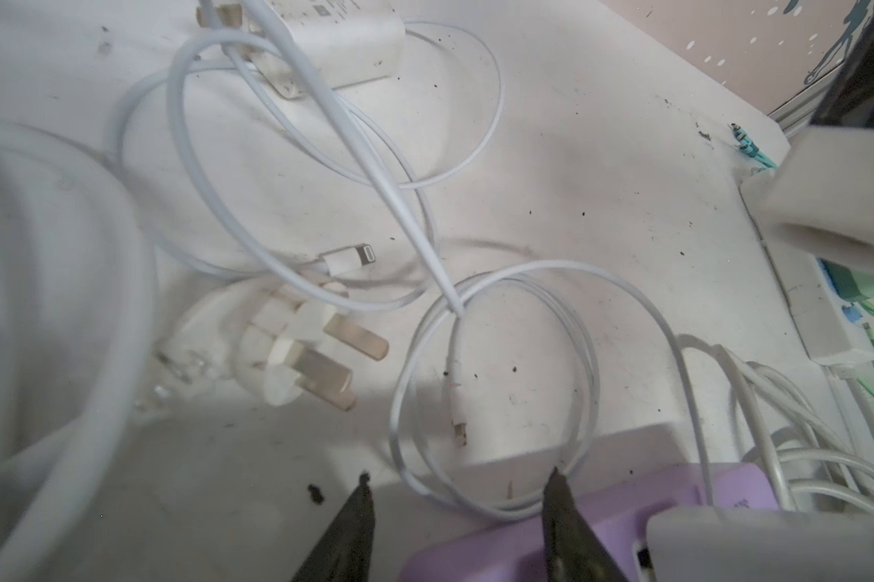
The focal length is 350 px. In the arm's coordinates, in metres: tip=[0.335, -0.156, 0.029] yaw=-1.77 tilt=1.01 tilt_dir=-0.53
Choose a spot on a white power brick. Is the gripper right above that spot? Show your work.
White power brick: pixel (348, 35)
Spot straight below the gripper: (420, 501)
Offset right in the image ≈ -0.049 m
Offset up in the image ≈ 0.152 m
Image right, in the arm's axes = (cos(yaw), sin(yaw)) = (cos(-1.77), sin(-1.77)) = (-0.198, -0.980)
Image up, in the arm's axes = (-sin(yaw), cos(yaw)) = (0.980, -0.198)
Move = offset right · image right + offset up · image up = -0.049 · (-0.198, -0.980) + 0.152 · (0.980, -0.198) = (0.159, 0.018) m
Goal = tip + move = (0.335, -0.156) + (0.159, 0.018) = (0.494, -0.138) m
Length of the move = √(0.159² + 0.018²) = 0.160 m
Lined up (within 0.02 m)? 0.160 ≥ 0.02, so no
